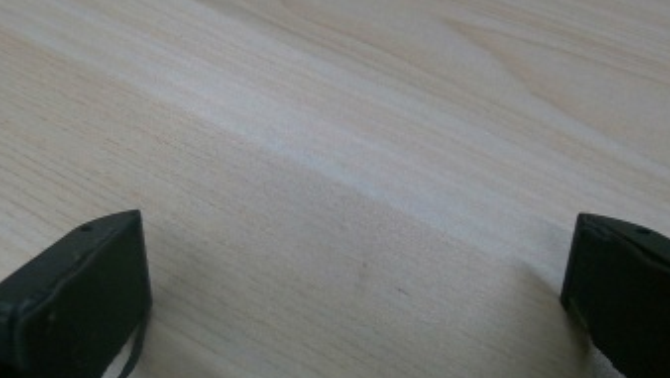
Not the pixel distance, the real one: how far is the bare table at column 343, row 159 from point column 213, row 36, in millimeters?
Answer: 61
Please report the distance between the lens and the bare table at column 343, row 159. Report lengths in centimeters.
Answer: 11.6
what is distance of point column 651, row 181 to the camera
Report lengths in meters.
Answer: 0.116
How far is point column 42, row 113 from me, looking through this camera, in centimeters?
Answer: 11.9
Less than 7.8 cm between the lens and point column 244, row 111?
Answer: no
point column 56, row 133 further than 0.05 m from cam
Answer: yes
